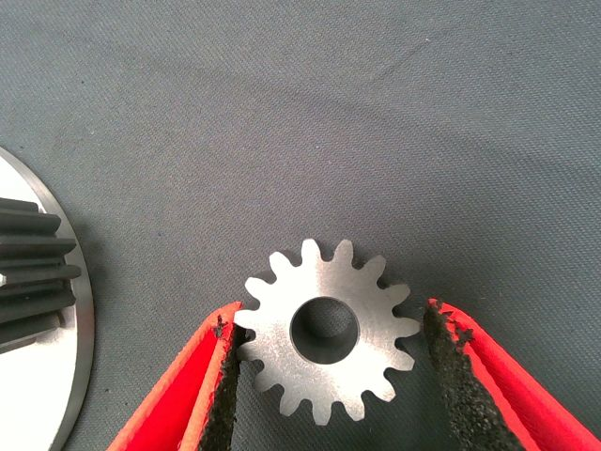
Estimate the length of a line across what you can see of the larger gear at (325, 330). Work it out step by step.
Actual size ≈ 3.7 cm
Opposite edges: (255, 338), (415, 321)
Size in the image = √((415 - 255)² + (338 - 321)²) = 161 px
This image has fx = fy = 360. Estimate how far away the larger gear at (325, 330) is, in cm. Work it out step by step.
Depth = focal length · actual size / size in the image = 360 · 3.7 / 161 = 8.3 cm
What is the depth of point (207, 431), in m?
0.061
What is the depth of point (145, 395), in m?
0.112
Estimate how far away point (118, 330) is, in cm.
11.3
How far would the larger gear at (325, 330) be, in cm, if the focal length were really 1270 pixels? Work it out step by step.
Depth = focal length · actual size / size in the image = 1270 · 3.7 / 161 = 29.2 cm
